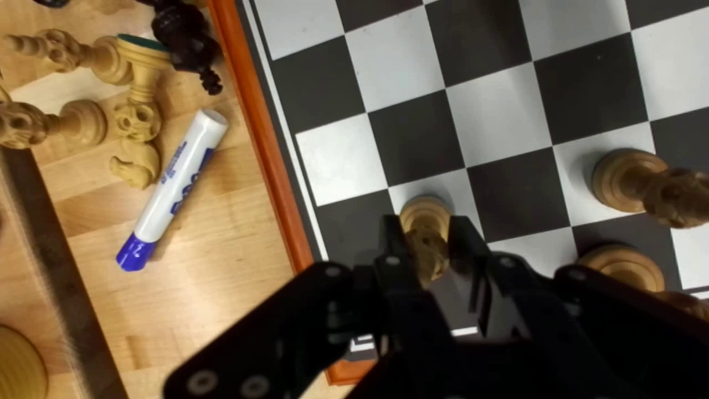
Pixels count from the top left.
the white marker depth value - 24.4 centimetres
the white square camera range - 19.9 centimetres
the white marker span across - 1.7 centimetres
